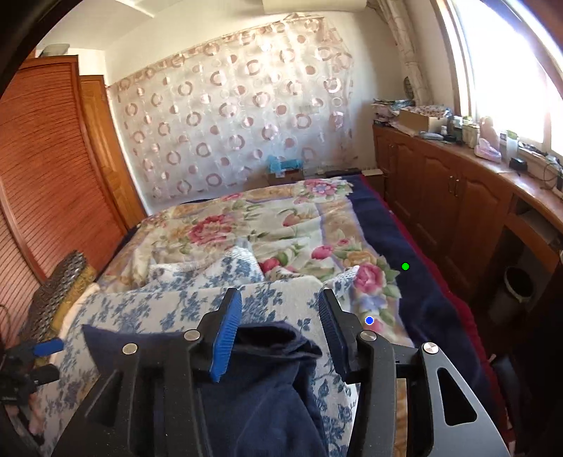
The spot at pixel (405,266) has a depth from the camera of 0.62 m.
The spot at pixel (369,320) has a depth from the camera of 0.49 m.
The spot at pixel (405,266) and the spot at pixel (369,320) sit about 0.24 m from each other.
